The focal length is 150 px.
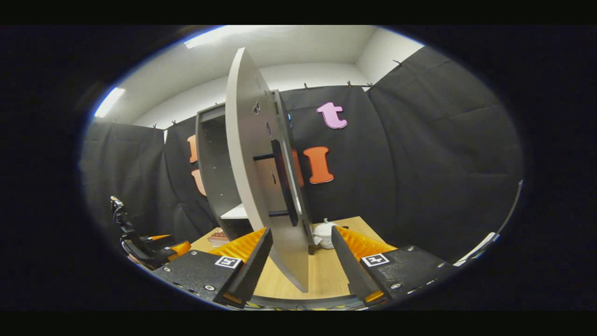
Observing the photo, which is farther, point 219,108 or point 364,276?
point 219,108

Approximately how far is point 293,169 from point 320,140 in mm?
611

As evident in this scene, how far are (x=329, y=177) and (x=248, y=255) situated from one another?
0.973 metres

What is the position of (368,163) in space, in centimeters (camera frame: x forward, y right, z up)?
(100.3, 50.3, 7.1)

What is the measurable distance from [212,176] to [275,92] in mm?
540

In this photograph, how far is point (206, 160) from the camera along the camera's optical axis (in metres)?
0.640

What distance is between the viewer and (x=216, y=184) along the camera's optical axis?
26.35 inches

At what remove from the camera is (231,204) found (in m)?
0.715

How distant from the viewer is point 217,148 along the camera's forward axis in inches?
26.47

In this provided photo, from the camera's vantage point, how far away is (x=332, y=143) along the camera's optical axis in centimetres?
103.2

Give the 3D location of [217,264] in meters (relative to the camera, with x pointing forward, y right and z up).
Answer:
(0.066, -0.052, -0.068)

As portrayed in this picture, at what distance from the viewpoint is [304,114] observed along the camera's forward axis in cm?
103.9

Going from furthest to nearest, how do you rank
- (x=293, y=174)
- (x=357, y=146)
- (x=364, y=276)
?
(x=357, y=146) > (x=293, y=174) > (x=364, y=276)

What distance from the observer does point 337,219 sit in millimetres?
1056

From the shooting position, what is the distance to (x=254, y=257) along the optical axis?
92 mm

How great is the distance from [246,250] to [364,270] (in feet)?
0.299

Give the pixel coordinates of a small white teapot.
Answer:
[323,233]

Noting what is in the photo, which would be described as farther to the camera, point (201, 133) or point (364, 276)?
point (201, 133)
